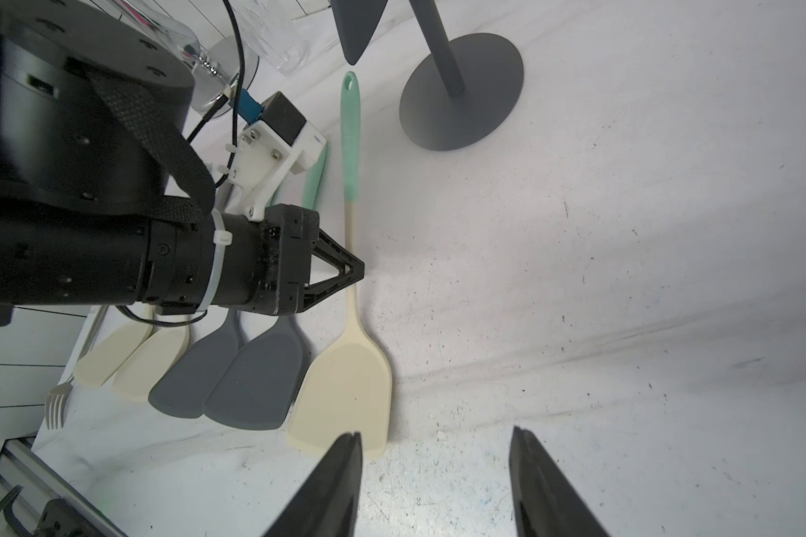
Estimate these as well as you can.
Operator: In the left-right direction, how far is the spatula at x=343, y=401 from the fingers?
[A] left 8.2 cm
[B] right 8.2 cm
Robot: [A] left 8.2 cm
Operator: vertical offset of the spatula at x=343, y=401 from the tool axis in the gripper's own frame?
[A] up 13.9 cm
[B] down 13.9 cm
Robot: [B] down 13.9 cm
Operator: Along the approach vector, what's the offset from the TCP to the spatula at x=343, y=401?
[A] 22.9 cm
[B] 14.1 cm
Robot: [B] 14.1 cm
